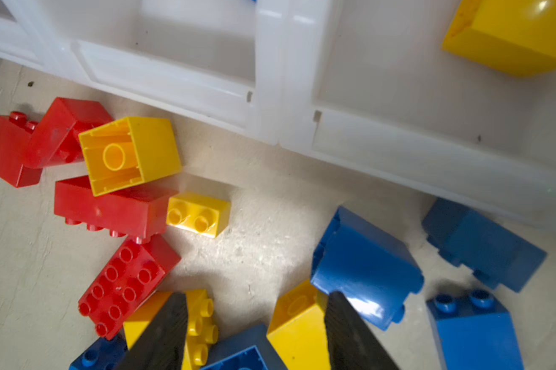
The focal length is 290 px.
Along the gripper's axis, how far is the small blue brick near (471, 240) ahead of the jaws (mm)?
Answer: 27 mm
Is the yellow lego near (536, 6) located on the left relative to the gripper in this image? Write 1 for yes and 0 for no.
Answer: 0
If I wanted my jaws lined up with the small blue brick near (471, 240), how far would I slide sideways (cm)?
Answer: Right 9.0 cm
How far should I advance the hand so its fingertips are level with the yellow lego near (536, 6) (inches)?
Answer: 2.1 in
